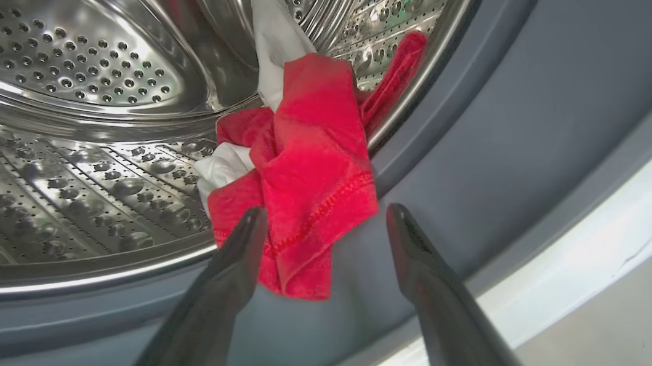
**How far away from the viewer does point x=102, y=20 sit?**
Point x=102, y=20 sits about 0.284 meters away.

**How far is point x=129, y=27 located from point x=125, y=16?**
About 0.011 meters apart.

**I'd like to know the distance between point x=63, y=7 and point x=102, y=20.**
About 0.030 meters, straight-line.

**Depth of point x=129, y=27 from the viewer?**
That's 0.296 meters.

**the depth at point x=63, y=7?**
Looks like 0.266 meters.

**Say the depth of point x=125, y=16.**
Roughly 0.291 meters.

